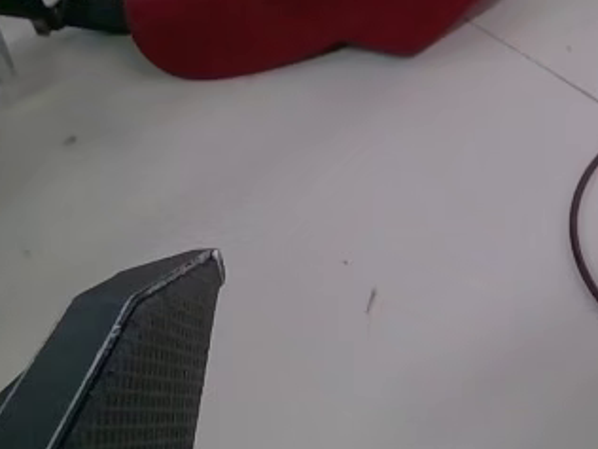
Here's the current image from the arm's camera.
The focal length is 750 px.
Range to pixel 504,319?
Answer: 30.9 cm
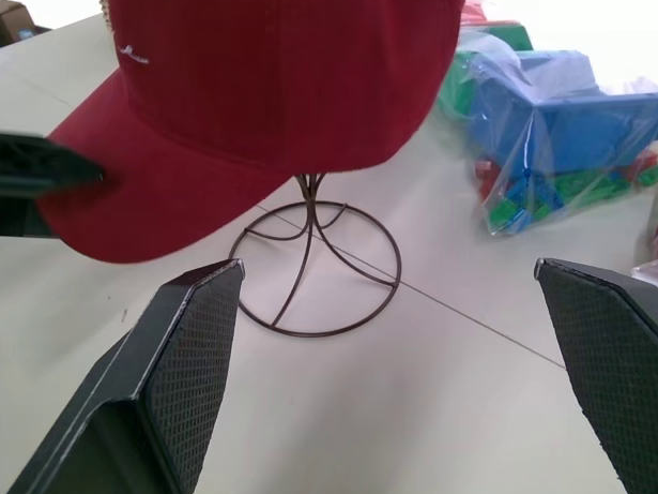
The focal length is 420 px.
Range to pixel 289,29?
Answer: 14.3 cm
